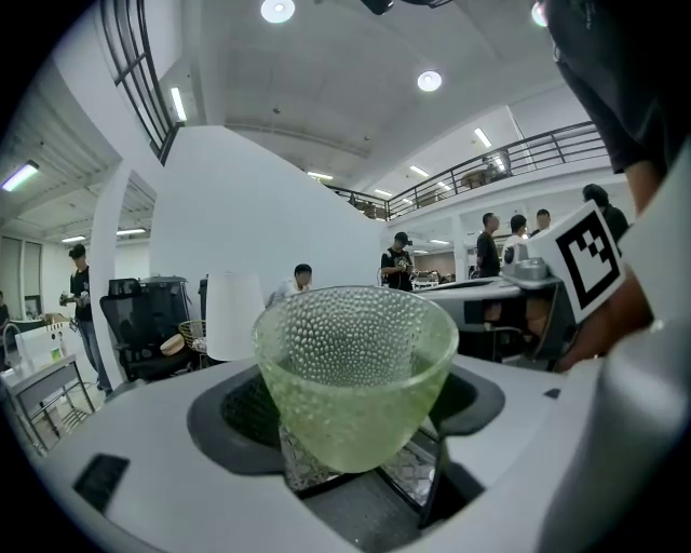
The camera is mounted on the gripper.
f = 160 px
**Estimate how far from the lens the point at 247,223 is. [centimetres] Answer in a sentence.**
The distance between the camera and the point at 247,223 comes out to 210 cm.

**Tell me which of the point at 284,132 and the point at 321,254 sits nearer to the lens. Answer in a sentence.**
Of the point at 284,132 and the point at 321,254, the lower depth value goes to the point at 321,254.

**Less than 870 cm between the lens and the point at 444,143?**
yes

